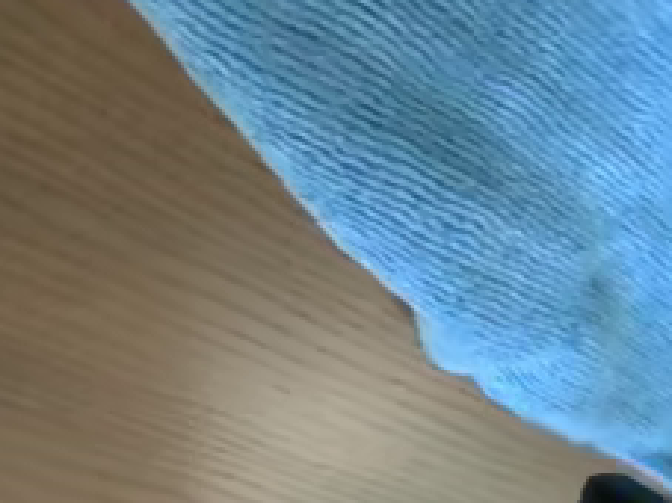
Looking at this photo, is the spot at (x=176, y=122) or the spot at (x=661, y=252) farther from where the picture was taken?
=> The spot at (x=661, y=252).
As seen in the photo, which lies farther from the camera: the spot at (x=78, y=273) or the spot at (x=620, y=326)?
=> The spot at (x=620, y=326).
Estimate the distance from the camera to the spot at (x=69, y=267).
=> 18.0 cm.
